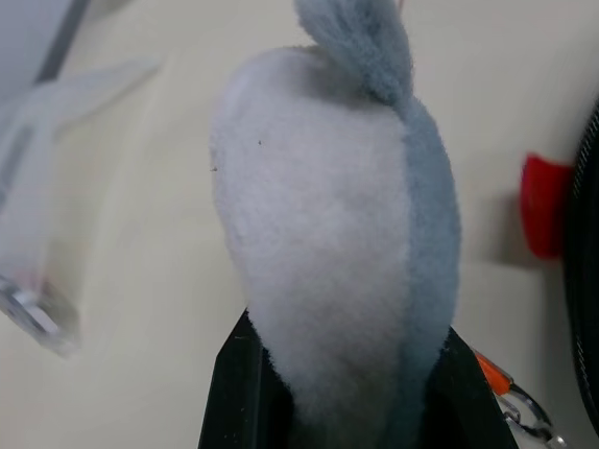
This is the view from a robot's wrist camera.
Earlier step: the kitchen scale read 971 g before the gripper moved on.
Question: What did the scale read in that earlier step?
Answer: 971 g

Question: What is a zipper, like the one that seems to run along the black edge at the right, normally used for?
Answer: Opening and closing a bag or case

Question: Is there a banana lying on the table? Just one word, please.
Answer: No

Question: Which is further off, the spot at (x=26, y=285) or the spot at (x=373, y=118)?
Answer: the spot at (x=26, y=285)

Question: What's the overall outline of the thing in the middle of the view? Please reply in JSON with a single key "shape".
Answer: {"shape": "elongated and rounded"}

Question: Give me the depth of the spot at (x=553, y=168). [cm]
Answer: around 11.0 cm

